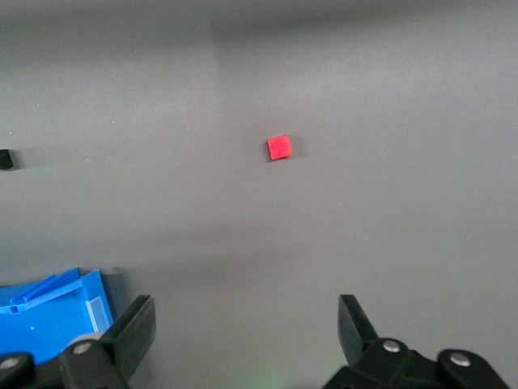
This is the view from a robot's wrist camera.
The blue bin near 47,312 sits 27 inches from the camera.
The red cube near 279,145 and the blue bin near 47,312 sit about 25 inches from each other.
